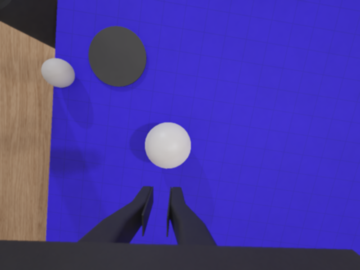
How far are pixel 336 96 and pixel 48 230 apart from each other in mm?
542

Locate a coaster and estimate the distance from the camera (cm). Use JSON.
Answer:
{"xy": [117, 56], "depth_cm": 26.3}

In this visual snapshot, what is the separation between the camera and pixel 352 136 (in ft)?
0.945

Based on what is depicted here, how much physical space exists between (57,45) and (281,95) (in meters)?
0.359

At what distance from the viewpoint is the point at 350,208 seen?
30.6 cm

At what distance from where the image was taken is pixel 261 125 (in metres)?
0.284

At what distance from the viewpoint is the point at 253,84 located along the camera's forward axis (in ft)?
0.901

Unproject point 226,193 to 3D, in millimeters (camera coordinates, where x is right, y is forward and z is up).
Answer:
(82, 300, -103)

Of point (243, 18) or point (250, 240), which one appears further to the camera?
point (250, 240)

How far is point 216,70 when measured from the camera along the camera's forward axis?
27.1 cm

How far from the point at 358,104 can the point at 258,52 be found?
187 millimetres

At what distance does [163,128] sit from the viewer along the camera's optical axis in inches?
9.07

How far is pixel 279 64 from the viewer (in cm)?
27.1

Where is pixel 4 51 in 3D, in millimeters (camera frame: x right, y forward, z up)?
(-923, 902, 439)

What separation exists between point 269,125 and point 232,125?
6.1 centimetres

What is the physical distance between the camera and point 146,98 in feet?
0.905

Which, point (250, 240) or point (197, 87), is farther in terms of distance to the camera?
point (250, 240)

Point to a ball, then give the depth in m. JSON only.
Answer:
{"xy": [167, 145], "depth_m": 0.220}
